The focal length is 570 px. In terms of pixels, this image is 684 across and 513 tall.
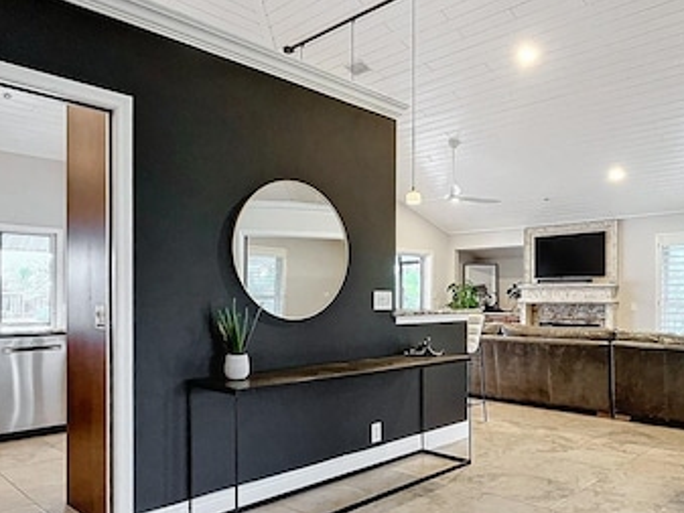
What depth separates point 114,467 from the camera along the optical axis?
2.78 m

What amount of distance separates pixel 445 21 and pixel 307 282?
267 centimetres

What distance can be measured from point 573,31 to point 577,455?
3.44m

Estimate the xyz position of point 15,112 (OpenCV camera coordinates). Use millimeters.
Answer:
(-2795, -1205, 5613)

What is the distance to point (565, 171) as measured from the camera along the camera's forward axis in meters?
7.26

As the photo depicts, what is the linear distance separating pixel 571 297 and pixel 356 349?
19.8 ft

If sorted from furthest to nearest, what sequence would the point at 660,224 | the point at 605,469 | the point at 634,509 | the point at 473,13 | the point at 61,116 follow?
the point at 660,224 → the point at 61,116 → the point at 473,13 → the point at 605,469 → the point at 634,509

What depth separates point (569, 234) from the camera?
348 inches

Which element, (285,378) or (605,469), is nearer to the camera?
(285,378)

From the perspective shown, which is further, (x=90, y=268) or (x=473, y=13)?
(x=473, y=13)

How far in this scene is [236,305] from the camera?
3265mm

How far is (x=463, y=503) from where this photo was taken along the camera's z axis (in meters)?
3.06

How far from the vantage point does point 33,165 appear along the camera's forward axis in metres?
6.27

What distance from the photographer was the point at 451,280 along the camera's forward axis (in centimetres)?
1076

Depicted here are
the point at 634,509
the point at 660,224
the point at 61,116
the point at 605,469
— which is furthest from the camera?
the point at 660,224

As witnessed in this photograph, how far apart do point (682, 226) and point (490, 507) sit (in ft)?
21.3

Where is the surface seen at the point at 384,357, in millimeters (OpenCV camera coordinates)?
(319, 727, 3920)

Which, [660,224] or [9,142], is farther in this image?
[660,224]

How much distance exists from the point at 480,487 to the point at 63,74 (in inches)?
122

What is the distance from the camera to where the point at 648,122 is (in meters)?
5.73

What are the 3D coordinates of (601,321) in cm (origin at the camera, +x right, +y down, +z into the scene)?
(414, 103, 842)

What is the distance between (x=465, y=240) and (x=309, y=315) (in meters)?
7.45

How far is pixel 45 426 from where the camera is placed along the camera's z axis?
5226 millimetres
